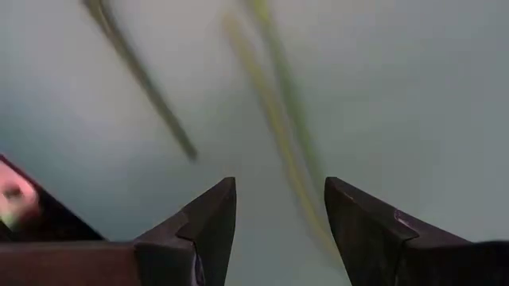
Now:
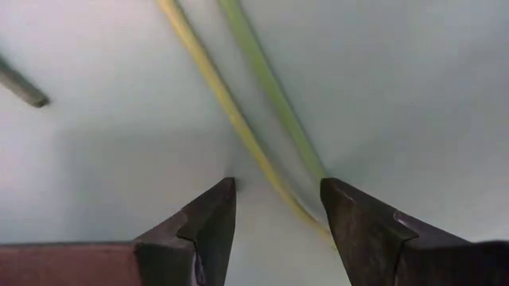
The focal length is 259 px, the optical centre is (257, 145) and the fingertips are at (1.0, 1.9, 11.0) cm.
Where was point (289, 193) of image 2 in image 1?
[312, 207]
